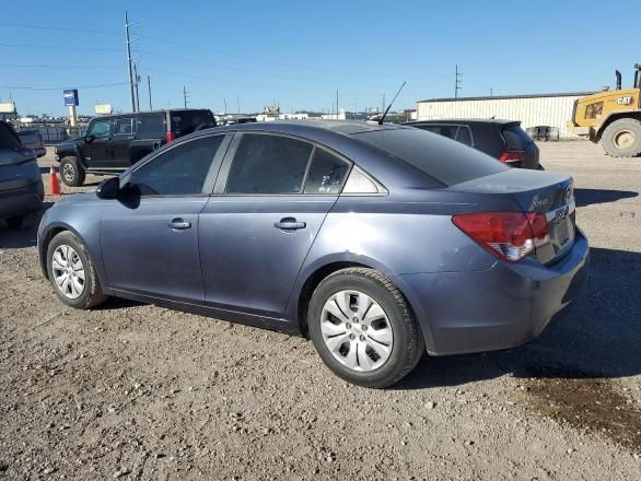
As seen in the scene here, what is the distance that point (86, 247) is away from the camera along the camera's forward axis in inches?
192

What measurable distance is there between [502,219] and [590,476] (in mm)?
1294

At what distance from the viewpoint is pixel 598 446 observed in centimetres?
291

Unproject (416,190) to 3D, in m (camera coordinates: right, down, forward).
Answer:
(0.55, -0.28, 3.42)

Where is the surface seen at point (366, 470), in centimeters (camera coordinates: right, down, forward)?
(22, 107, 277)

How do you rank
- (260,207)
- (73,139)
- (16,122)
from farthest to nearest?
(16,122)
(73,139)
(260,207)

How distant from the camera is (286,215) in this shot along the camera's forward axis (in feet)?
12.2

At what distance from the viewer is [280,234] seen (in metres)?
3.72

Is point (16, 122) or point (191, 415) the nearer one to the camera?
point (191, 415)

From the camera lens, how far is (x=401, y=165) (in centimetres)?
359

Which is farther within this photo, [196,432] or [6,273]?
[6,273]

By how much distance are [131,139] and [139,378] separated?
38.4 ft

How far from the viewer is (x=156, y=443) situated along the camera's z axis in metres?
3.03

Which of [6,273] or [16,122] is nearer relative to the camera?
[6,273]

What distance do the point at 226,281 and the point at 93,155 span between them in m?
12.6

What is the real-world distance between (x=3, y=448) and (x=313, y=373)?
1.77 m

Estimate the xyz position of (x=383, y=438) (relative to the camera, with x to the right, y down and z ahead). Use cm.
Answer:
(32, 101, 303)

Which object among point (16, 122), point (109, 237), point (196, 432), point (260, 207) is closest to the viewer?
point (196, 432)

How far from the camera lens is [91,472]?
2.78m

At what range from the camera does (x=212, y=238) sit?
403 cm

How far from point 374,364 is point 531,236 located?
3.71ft

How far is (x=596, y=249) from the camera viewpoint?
6637 millimetres

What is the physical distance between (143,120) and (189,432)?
12.4 metres
